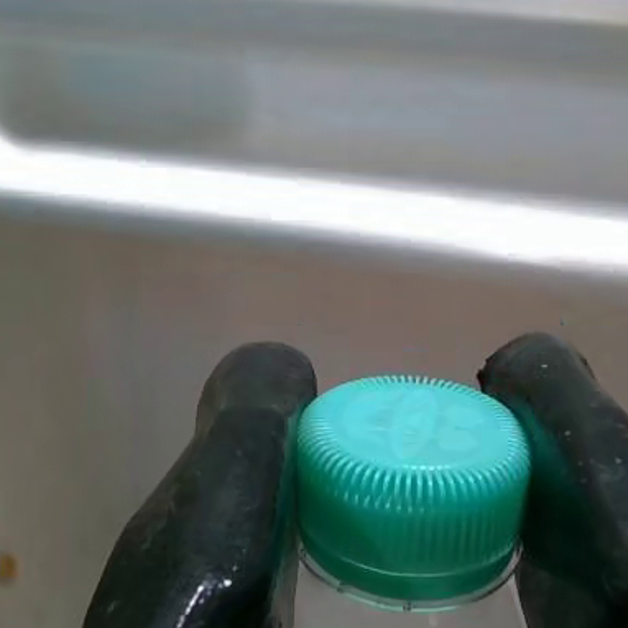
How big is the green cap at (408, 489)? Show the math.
Real span ≈ 2.5 cm
Edges: (300, 489), (525, 489)
Span in pixels = 525 - 300 = 225 px
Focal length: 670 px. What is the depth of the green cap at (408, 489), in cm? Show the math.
Depth = focal length · real span / span in pixels = 670 · 2.5 / 225 = 7.4 cm
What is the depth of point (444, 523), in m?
0.070
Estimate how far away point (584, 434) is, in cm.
7.2
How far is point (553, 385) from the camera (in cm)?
8.2
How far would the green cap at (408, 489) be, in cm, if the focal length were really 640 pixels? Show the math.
Depth = focal length · real span / span in pixels = 640 · 2.5 / 225 = 7.1 cm
